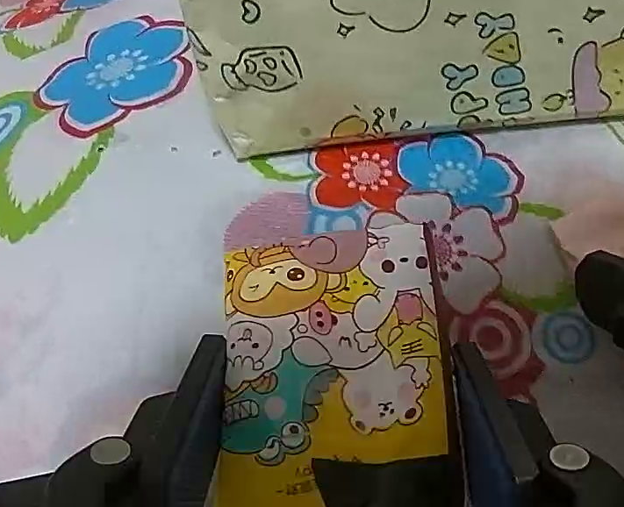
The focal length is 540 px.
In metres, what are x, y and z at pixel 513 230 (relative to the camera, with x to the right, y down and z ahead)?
(0.059, -0.006, 0.151)

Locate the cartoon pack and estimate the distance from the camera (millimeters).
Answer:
[334,389], 102 millimeters

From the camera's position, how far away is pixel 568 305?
0.134 m

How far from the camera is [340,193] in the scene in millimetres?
168

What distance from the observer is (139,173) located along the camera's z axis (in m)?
0.186

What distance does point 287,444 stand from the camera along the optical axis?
0.314 feet

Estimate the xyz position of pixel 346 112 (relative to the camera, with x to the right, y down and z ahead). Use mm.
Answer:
(10, -43, 162)

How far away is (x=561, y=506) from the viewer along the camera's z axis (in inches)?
2.60

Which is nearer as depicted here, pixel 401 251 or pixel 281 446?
pixel 281 446

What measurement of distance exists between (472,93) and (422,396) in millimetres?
101

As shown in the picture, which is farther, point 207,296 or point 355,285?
point 207,296

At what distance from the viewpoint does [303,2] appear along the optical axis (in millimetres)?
129

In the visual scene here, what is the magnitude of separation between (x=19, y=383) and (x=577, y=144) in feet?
0.644

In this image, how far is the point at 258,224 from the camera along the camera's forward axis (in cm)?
16.4

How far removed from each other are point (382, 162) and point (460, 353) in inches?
3.28

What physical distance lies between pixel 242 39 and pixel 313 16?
0.067 ft

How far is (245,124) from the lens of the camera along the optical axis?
0.545 ft

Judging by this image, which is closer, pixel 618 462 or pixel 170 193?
pixel 618 462
